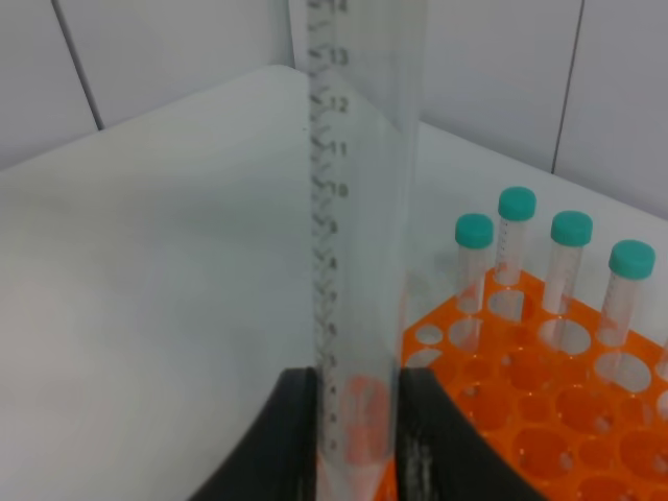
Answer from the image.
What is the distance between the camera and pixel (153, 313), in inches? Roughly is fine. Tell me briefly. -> The distance from the camera to pixel (153, 313) is 19 inches.
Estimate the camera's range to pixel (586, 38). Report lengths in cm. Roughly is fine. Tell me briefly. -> The camera sees pixel (586, 38) at a depth of 49 centimetres.
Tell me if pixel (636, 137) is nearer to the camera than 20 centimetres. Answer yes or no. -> no
